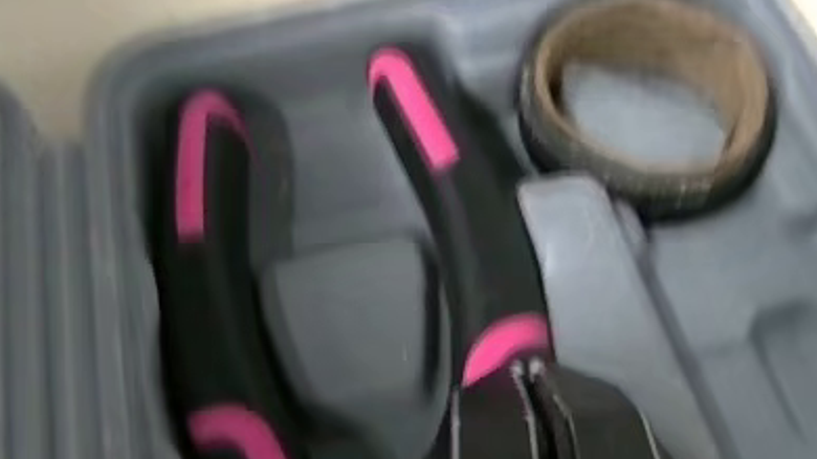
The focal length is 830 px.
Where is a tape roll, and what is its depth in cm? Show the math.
Pixel: (648, 34)
Edge pixels: (534, 48), (766, 154)
Span in the image = √((766 - 534)² + (154 - 48)²) = 255 px
Real span ≈ 4.1 cm
Depth = focal length × real span / span in the image = 830 × 4.1 / 255 = 13.3 cm
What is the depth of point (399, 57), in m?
0.135
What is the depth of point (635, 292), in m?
0.116
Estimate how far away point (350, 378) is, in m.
0.117
